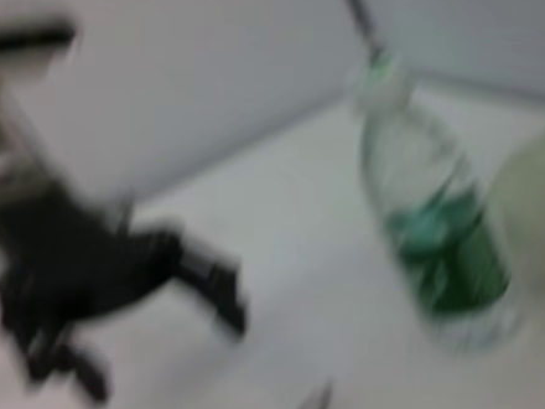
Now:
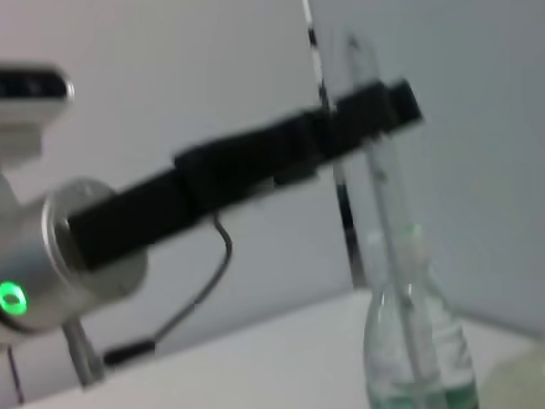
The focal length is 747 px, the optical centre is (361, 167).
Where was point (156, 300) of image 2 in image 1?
[184, 118]
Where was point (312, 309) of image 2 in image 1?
[339, 100]
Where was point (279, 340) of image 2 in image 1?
[309, 138]
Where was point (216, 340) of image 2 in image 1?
[250, 145]
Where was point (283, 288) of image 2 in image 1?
[306, 84]
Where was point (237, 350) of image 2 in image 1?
[270, 154]
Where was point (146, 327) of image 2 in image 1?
[181, 144]
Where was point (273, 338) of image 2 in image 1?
[303, 138]
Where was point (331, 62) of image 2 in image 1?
out of view
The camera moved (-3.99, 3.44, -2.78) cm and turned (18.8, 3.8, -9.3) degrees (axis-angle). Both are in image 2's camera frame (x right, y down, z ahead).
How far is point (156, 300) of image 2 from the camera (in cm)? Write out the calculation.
Match in image 1: (184, 118)
Lens distortion: small
Without the rotation = (184, 118) rotated by (-18.8, -3.8, 9.3) degrees = (115, 334)
Parallax in x = 115 - 156 = -41 px
Pixels from centre = 115 - 361 = -246 px
Depth = (focal length · move right - pixels from centre · move ahead) / parallax = (747 · (-3.99) - (-246) · (-2.78)) / (-41) = (-2980.53 - 683.88) / (-41) = -3664.41 / (-41) = 89.4 cm
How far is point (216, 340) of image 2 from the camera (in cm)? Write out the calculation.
Match in image 1: (250, 145)
Lens distortion: small
Without the rotation = (250, 145) rotated by (-18.8, -3.8, 9.3) degrees = (177, 374)
Parallax in x = 177 - 216 = -39 px
Pixels from centre = 177 - 361 = -184 px
Depth = (focal length · move right - pixels from centre · move ahead) / parallax = (747 · (-3.99) - (-184) · (-2.78)) / (-39) = (-2980.53 - 511.52) / (-39) = -3492.05 / (-39) = 89.5 cm
